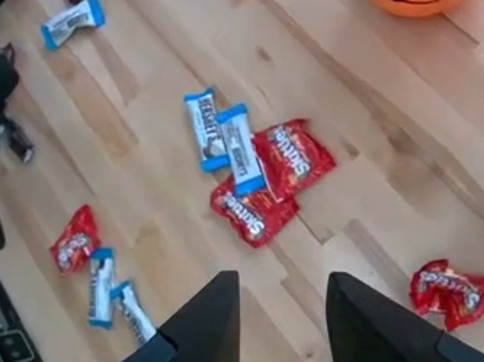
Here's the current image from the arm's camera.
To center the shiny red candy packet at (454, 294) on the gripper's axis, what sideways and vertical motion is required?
16.3 cm to the right / 14.7 cm down
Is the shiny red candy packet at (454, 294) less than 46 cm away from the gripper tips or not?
Yes
